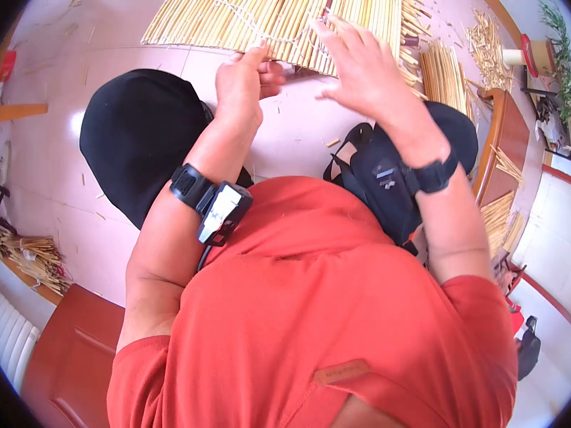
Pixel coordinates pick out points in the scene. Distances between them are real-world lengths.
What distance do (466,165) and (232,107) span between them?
33.8 cm

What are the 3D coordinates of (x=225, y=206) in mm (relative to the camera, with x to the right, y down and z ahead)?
(-59, -7, 209)

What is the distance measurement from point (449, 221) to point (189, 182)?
0.302m

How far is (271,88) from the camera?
263 mm

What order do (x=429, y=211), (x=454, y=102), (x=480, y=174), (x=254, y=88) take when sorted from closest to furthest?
(x=254, y=88), (x=429, y=211), (x=454, y=102), (x=480, y=174)

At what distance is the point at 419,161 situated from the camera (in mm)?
204

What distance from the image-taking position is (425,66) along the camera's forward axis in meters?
0.545

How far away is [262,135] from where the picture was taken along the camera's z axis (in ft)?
1.991

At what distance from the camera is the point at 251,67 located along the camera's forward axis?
8.05 inches

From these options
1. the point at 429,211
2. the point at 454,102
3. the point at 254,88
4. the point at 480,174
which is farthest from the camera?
the point at 480,174

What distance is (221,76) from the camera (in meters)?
0.208

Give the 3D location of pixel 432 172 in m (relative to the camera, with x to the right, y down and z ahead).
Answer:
(0.162, -0.045, 0.199)

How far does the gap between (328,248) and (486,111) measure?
4.101 feet

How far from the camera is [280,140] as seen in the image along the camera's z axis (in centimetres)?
62.0

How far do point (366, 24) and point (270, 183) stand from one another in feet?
0.977

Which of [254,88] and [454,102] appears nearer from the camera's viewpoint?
[254,88]

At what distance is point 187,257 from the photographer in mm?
222

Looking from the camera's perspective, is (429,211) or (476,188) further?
(476,188)

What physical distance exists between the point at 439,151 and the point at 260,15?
0.961 ft

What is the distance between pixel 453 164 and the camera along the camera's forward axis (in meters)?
0.193

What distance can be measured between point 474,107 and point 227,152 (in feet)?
3.812

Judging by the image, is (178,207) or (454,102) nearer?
(178,207)

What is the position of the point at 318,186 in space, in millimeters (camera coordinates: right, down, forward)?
(49, -41, 326)
